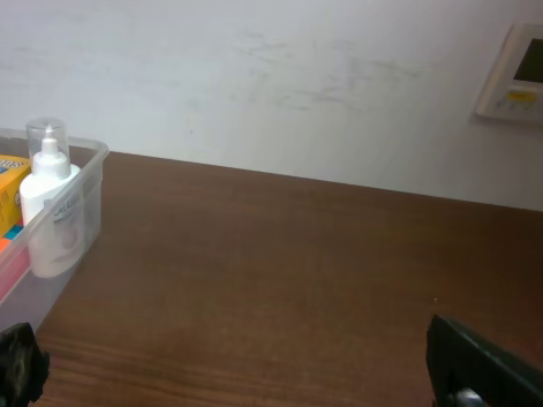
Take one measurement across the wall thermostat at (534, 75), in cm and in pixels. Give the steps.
Physical size ≈ 12.7 cm
Edge pixels: (529, 121), (540, 26)
Size in the image = √((540 − 529)² + (121 − 26)²) = 96 px
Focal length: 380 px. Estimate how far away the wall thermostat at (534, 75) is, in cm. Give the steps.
Distance from the camera = focal length × physical size ÷ size in the image = 380 × 12.7 ÷ 96 = 50.3 cm
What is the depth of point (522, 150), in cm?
56.9
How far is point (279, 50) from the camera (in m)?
0.535
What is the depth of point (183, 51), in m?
0.549
